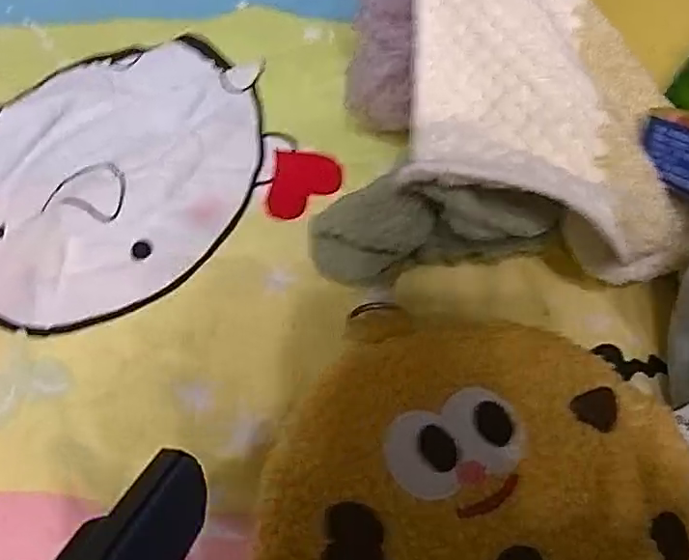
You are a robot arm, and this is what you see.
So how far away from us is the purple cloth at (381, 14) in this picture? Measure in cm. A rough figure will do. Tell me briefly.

Approximately 18 centimeters.

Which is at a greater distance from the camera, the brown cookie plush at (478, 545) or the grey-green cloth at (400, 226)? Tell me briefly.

The grey-green cloth is farther.

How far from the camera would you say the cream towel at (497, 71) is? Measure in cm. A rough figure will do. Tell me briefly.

Its depth is about 17 centimeters.

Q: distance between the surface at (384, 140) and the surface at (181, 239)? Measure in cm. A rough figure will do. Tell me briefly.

I get 9 centimeters.

